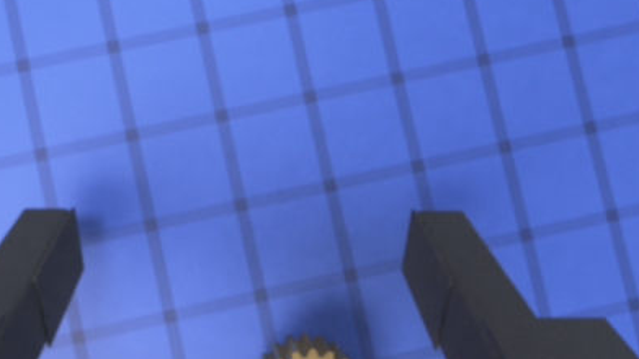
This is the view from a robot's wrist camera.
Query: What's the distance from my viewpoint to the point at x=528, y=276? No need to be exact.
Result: Approximately 0.17 m.
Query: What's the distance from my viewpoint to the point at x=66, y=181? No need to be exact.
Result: Approximately 0.15 m.
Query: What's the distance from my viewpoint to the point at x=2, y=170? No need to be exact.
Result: Approximately 0.14 m.
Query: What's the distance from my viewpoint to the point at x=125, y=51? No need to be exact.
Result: Approximately 0.15 m.
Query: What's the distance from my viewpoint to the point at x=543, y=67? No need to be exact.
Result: Approximately 0.17 m.
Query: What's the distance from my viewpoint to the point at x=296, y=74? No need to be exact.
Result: Approximately 0.16 m.
